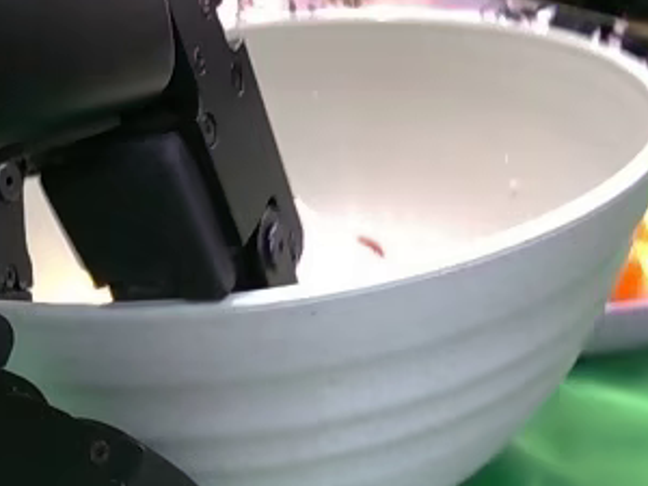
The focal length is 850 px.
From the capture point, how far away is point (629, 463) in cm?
24.8

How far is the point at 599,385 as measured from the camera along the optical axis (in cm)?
30.7

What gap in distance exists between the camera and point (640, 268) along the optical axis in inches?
13.50

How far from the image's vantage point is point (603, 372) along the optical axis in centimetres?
32.0

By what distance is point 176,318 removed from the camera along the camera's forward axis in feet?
0.429
